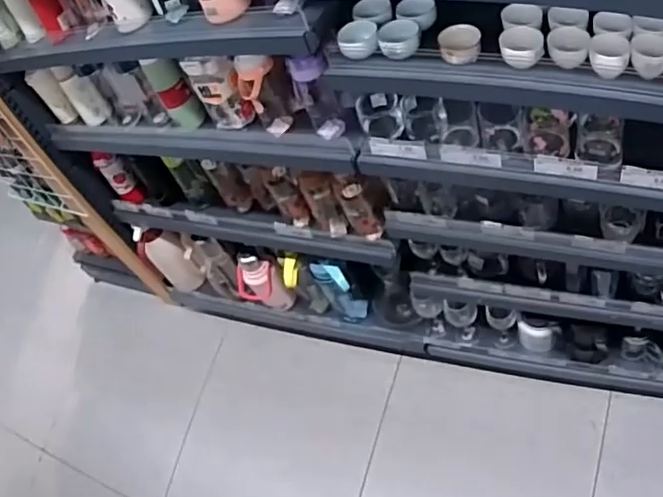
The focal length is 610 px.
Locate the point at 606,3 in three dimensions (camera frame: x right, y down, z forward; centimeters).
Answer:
(36.5, -34.7, 72.7)

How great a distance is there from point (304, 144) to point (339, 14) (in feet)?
0.931

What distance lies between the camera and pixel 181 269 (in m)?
1.837

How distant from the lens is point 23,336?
7.570 ft

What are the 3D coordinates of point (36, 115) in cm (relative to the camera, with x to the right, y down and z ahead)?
(-76.5, -32.2, 137.8)

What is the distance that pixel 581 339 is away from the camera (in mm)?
1318

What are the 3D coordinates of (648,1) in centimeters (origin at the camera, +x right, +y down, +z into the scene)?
(41.8, -34.8, 69.8)

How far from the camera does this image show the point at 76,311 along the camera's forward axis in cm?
224.6

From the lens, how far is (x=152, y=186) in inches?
59.40

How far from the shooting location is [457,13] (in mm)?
826

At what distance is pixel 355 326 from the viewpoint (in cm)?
172.7

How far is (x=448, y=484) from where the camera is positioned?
148.9 centimetres

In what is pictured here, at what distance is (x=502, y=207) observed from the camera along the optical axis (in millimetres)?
1110
